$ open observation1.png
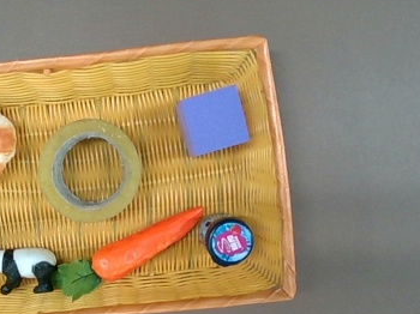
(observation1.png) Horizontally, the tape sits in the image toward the left.
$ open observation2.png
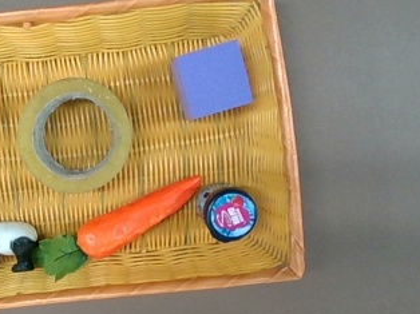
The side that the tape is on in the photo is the left.
